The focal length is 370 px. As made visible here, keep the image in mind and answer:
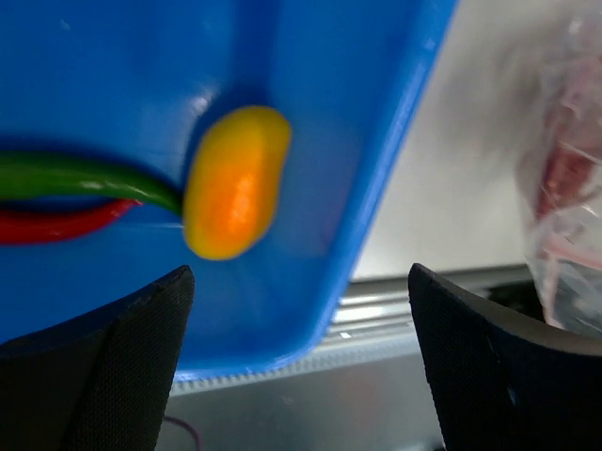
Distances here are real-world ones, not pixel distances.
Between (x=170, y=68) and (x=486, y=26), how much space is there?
24.2 cm

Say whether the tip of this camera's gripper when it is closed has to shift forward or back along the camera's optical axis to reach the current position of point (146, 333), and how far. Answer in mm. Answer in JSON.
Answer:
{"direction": "back", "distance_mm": 44}

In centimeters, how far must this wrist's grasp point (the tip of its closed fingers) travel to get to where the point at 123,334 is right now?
7.2

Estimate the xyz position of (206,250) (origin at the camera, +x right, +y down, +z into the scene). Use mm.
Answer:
(-68, 19, 261)

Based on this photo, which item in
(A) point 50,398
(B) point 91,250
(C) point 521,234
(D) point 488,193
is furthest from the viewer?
(C) point 521,234

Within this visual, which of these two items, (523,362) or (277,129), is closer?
(523,362)

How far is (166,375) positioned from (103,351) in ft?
0.140

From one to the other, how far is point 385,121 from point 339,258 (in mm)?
80

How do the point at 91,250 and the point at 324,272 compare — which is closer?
the point at 324,272

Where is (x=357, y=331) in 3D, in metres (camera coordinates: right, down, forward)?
(0.072, 0.139, 0.476)

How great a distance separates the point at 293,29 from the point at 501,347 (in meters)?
0.225

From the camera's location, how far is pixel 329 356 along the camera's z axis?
487 millimetres

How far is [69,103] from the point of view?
22.9 cm

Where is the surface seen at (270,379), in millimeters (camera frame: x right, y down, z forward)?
(-42, 202, 474)

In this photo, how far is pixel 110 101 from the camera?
237mm

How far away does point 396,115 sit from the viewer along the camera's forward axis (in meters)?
0.165

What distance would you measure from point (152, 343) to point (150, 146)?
0.185 m

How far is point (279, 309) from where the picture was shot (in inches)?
10.13

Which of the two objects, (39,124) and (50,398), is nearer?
(50,398)

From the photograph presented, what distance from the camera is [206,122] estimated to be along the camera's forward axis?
0.855 ft

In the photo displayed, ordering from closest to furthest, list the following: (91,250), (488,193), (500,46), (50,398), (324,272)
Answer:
(50,398), (324,272), (91,250), (500,46), (488,193)

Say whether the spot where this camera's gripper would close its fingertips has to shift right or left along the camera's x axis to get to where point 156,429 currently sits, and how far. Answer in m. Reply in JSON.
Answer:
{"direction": "left", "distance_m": 0.044}

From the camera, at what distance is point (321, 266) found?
0.734 feet

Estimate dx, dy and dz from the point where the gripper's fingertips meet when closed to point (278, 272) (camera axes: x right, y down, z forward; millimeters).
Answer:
(-15, 18, 118)

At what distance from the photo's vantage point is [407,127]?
0.559ft

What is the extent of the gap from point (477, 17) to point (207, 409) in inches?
20.02

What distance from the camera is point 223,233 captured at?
25.1cm
